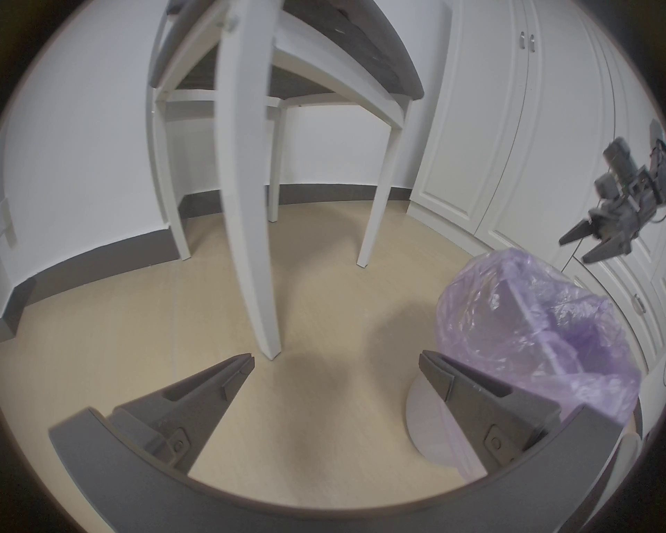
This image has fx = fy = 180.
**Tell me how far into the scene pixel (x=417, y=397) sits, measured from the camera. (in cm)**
Approx. 22.8 cm

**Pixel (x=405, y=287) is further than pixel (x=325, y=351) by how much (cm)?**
Approx. 16.7 cm

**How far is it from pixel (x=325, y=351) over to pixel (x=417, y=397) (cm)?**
Approx. 17.0 cm

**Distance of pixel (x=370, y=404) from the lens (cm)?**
Approx. 22.8 cm

